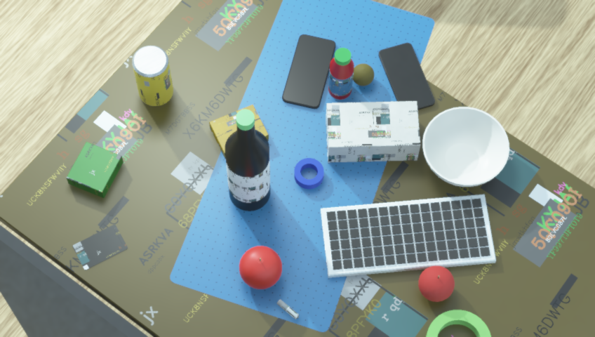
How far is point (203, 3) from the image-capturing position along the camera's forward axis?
8.182 feet

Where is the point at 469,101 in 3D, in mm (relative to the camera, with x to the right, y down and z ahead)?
(443, -173, 3271)

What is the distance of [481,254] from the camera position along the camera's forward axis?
2261mm

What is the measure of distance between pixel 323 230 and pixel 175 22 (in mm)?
524

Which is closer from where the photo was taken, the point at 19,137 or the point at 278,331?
the point at 278,331

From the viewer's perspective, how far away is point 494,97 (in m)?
3.277

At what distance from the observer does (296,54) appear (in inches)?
95.99

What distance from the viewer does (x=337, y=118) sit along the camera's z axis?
7.602 feet

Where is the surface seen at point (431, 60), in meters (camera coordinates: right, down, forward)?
(0.352, -0.284, 3.321)

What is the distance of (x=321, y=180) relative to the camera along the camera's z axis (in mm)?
2319

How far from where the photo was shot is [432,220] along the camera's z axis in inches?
90.18

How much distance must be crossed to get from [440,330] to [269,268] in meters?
0.316

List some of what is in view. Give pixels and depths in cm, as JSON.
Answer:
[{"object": "can", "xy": [153, 75], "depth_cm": 228.9}, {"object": "phone", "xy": [309, 71], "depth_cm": 242.2}]

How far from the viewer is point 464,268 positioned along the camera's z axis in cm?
226.8

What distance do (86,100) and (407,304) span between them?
52.21 inches

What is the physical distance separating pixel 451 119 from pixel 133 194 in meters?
0.603

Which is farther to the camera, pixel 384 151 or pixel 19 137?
pixel 19 137
